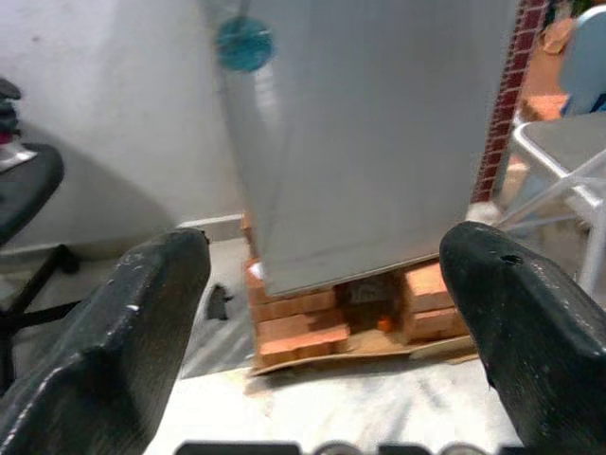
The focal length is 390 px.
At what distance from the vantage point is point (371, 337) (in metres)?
0.93

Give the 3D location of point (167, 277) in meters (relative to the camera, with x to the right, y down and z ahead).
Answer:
(-0.027, 0.010, 0.074)

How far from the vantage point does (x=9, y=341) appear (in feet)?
3.05

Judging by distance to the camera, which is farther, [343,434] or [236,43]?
[343,434]

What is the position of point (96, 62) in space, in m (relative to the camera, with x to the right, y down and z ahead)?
(-0.505, -0.384, 0.899)

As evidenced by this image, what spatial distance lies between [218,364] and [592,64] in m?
1.12

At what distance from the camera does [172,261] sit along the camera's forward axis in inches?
3.06

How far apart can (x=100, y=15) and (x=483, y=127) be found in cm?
85.0

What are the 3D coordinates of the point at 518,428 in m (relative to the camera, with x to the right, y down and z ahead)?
(0.041, 0.040, 0.073)

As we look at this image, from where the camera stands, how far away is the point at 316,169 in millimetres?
628

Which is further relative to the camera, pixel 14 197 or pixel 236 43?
pixel 14 197

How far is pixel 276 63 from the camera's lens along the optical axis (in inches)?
19.95

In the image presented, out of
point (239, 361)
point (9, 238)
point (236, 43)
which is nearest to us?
point (236, 43)

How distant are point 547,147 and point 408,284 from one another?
0.42m

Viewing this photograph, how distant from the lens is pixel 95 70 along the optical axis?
91.0cm

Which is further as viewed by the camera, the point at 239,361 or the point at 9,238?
the point at 239,361

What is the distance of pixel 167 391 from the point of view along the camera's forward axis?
0.08m

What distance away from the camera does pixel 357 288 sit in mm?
1037

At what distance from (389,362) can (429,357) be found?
92mm

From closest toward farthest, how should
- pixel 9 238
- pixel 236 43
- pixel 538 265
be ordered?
pixel 538 265 → pixel 236 43 → pixel 9 238

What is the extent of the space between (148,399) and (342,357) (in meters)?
0.84

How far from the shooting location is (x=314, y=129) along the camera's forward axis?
0.58 meters

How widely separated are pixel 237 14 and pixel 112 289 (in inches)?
18.79
